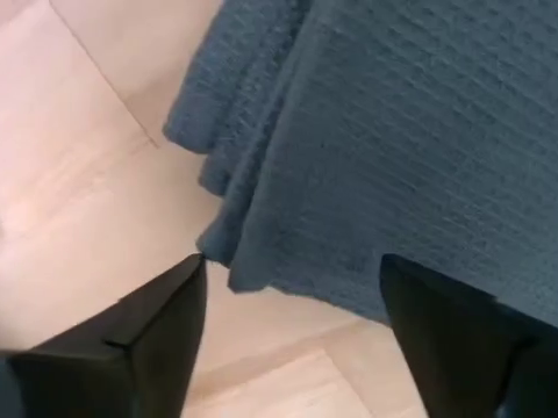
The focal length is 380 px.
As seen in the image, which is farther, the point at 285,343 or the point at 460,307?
the point at 285,343

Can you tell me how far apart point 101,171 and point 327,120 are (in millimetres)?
72

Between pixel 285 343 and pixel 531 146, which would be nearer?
pixel 531 146

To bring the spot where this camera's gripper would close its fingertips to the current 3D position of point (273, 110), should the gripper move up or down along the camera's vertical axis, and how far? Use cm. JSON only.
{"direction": "up", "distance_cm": 4.8}

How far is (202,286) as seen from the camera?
0.097 m

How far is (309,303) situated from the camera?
14.1cm

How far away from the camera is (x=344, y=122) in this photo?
0.108m

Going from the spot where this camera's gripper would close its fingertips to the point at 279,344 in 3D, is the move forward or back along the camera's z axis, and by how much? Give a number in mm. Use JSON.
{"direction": "forward", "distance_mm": 39}

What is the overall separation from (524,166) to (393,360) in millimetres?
88

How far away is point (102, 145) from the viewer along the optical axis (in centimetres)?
11.4

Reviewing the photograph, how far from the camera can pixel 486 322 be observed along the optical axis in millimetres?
68

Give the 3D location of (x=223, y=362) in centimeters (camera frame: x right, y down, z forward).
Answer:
(-2.3, 6.3, 15.2)

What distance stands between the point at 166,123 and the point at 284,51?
0.040 metres

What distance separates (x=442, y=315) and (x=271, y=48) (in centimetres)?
7.8

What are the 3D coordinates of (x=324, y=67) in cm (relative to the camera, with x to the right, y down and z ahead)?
(1.2, -3.8, 10.2)

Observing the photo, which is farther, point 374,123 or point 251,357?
point 251,357

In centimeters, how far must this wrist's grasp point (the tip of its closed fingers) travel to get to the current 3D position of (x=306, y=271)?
1.6

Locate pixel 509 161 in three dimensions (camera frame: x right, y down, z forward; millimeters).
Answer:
(68, -14, 115)

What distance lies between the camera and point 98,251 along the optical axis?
12.9cm

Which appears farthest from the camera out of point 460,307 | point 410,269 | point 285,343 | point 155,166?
point 285,343

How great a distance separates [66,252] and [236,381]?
85 mm

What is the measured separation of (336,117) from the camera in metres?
0.108

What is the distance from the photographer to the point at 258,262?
0.121 meters

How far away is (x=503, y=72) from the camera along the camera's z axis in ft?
0.345

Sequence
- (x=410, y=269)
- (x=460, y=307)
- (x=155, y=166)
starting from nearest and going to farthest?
(x=460, y=307) → (x=410, y=269) → (x=155, y=166)

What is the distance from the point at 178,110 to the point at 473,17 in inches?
3.28

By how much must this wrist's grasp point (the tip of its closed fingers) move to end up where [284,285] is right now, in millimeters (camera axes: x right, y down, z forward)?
(-3, 5, 18)
